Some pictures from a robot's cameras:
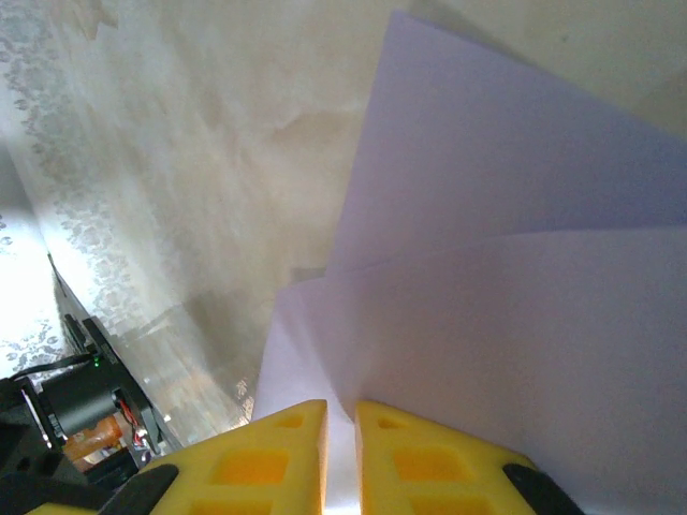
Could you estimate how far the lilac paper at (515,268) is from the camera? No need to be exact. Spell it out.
fifty-five millimetres
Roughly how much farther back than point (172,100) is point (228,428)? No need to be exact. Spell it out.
eighty-two millimetres
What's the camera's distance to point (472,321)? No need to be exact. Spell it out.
sixty-three millimetres
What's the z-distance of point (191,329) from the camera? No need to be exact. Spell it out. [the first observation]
one hundred eighty-two millimetres
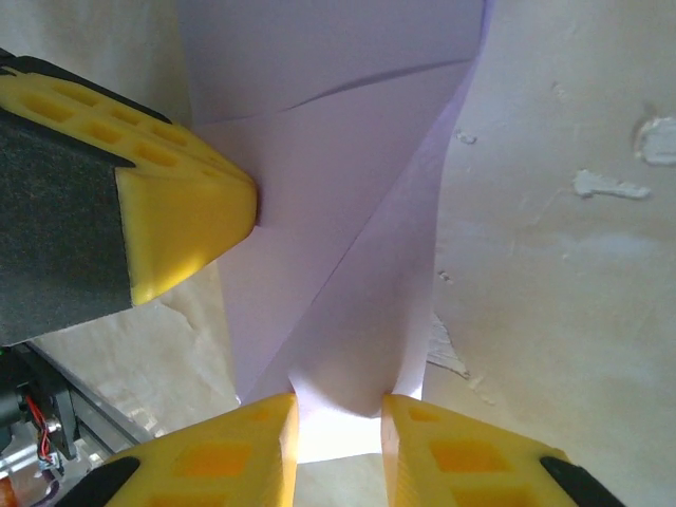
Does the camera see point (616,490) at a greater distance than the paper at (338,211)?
no
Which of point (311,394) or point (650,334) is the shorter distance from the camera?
point (650,334)
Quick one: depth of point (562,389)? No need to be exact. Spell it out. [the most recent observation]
seventy-eight millimetres
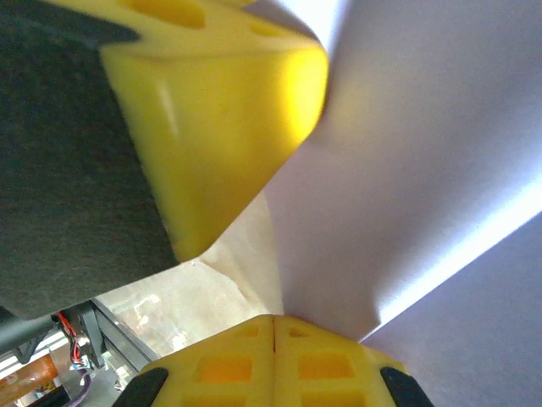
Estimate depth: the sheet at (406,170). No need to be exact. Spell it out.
fifty-eight millimetres
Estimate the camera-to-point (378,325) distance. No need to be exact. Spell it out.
seventy-four millimetres
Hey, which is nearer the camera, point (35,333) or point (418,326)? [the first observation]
point (418,326)
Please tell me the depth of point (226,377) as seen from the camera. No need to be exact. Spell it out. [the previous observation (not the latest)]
one hundred fifty-six millimetres
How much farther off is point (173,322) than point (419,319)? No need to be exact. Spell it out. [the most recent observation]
ninety millimetres
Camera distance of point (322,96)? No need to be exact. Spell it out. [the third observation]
sixty-three millimetres
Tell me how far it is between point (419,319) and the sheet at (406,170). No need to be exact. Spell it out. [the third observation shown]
thirty-one millimetres
